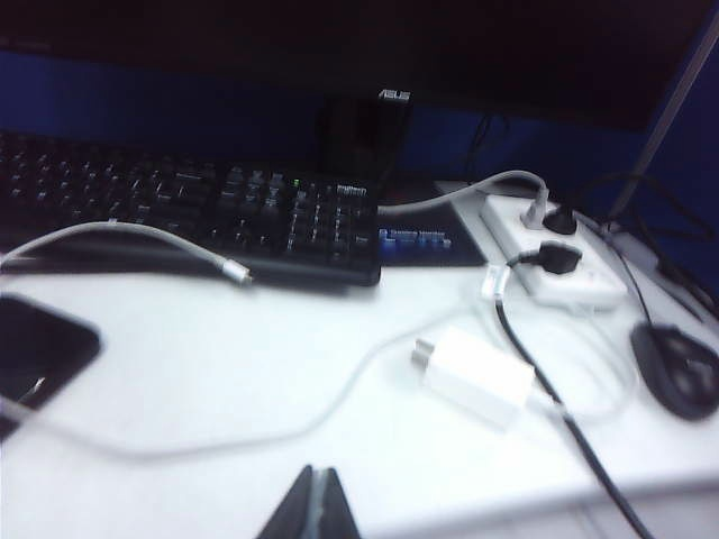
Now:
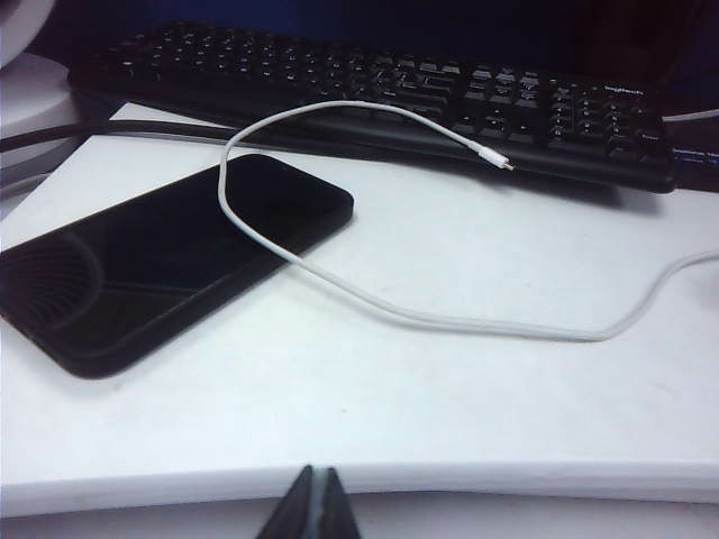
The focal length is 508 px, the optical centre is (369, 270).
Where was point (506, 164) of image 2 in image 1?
[246, 276]
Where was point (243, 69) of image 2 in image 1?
out of view
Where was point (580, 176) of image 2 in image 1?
[309, 278]
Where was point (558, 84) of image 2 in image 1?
[299, 186]
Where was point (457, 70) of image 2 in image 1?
[213, 173]
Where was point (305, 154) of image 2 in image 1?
[58, 274]
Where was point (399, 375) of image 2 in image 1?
[130, 507]
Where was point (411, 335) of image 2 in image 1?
[146, 464]
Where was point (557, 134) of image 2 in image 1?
[290, 243]
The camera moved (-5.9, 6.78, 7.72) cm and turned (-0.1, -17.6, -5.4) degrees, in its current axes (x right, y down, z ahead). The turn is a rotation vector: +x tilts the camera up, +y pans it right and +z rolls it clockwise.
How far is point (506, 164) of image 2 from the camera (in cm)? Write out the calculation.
Same point in image 1: (246, 276)
Lens distortion: small
Without the rotation = (246, 276) rotated by (0.1, 17.6, 5.4) degrees = (404, 271)
Disparity in y = 271 - 164 = 107 px
Pixels from centre = 271 - 270 = 1 px
Depth = (focal length * move down - pixels from centre * move ahead) / disparity = (508 * 6.78 - 1 * 7.72) / 107 = (3444.24 - 7.72) / 107 = 3436.52 / 107 = 32.1 cm
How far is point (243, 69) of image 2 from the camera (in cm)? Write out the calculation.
Same point in image 1: out of view, so can't triangulate
Estimated depth ~ 40.0 cm
